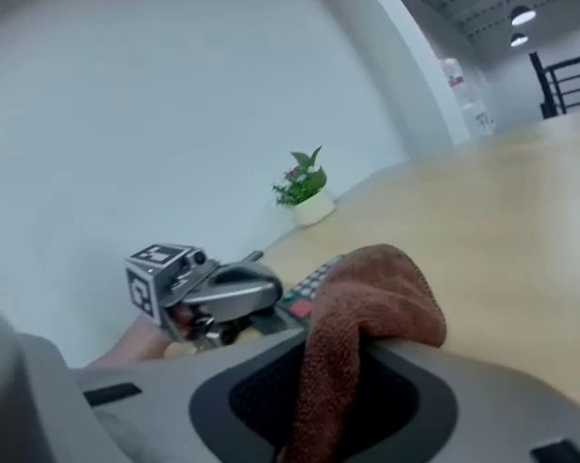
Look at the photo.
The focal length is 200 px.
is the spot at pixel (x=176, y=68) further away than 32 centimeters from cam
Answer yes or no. Yes.
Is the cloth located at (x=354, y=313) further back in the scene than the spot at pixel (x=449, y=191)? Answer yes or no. No.
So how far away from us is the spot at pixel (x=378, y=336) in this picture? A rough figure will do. 8 centimeters.
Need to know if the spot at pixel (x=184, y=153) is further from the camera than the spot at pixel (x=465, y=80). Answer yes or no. No.
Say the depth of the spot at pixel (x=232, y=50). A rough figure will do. 67 centimeters.
